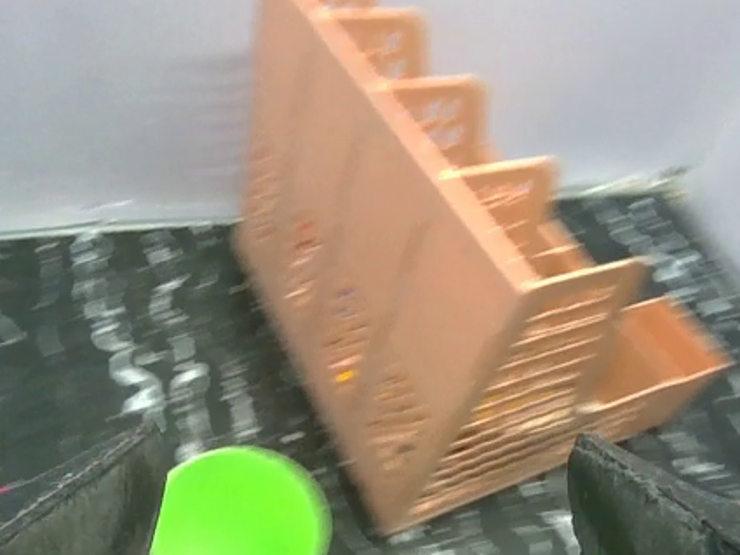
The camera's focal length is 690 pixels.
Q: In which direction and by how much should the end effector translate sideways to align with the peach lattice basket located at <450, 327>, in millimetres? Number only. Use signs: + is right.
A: 43
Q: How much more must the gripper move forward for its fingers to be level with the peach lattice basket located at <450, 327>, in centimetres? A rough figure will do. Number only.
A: 17
